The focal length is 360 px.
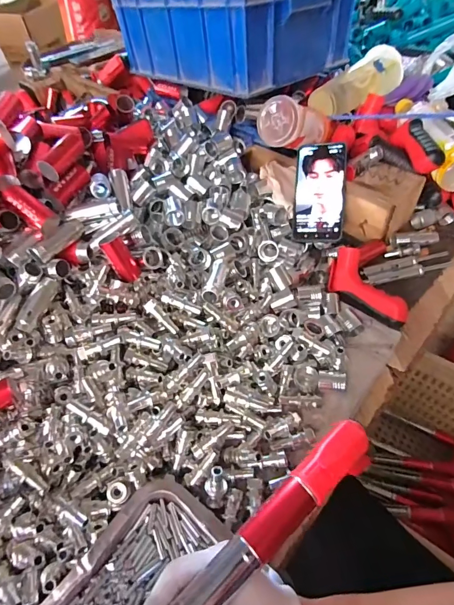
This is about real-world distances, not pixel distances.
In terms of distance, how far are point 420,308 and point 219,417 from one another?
0.335 m

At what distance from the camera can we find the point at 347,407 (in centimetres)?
44.4

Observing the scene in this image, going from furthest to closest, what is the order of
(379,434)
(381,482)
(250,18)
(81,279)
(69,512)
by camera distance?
(379,434) > (381,482) > (250,18) > (81,279) > (69,512)

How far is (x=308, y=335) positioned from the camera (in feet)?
1.540

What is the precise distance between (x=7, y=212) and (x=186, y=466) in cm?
36.3

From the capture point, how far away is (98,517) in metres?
0.364

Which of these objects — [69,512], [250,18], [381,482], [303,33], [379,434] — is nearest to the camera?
[69,512]

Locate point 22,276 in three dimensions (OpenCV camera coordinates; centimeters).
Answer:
(-24.1, -3.0, 42.9)

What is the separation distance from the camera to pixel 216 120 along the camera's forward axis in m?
0.651

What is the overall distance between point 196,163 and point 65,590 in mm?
560

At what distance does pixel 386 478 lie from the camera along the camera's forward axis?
84.3 cm

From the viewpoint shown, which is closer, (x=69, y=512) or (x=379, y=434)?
(x=69, y=512)

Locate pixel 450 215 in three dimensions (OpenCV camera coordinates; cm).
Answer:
(37.6, -14.7, 61.6)

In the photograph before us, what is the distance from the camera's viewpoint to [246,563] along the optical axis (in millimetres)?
266

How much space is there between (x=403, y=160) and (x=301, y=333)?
34.6cm

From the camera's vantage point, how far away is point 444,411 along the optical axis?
883mm

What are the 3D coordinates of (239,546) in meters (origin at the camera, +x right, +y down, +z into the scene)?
(0.010, 0.182, 0.272)

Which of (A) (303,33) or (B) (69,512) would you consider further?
(A) (303,33)

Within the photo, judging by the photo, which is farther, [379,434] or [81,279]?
[379,434]

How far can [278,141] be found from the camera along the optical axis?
1.801ft

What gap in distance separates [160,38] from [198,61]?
0.114m

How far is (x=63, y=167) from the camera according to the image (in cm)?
47.2

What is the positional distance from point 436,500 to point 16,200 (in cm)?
96.1
